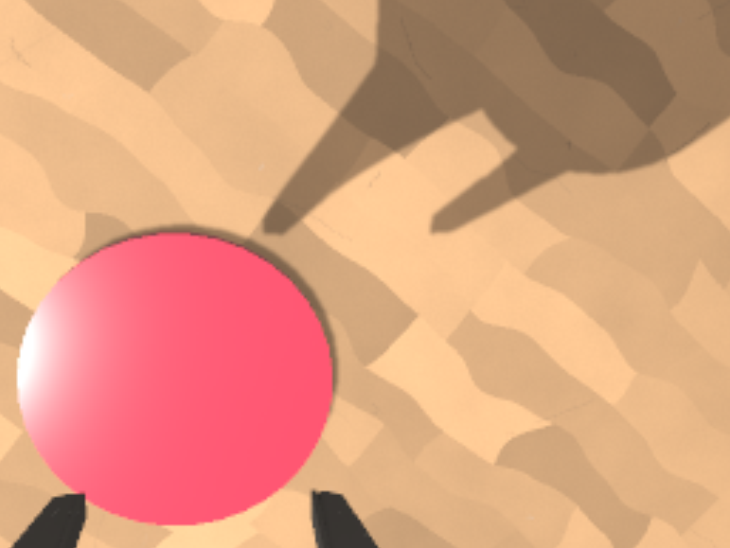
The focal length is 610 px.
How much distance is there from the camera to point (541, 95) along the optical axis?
0.177 meters

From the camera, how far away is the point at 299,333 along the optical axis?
0.175m

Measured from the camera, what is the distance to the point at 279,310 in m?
0.172

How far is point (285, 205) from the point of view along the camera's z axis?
16.8 centimetres

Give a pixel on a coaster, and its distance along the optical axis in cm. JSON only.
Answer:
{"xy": [174, 379], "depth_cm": 17.0}

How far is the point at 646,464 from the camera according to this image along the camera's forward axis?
21.8cm

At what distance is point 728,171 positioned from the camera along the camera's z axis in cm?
19.6

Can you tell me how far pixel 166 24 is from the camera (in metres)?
0.147
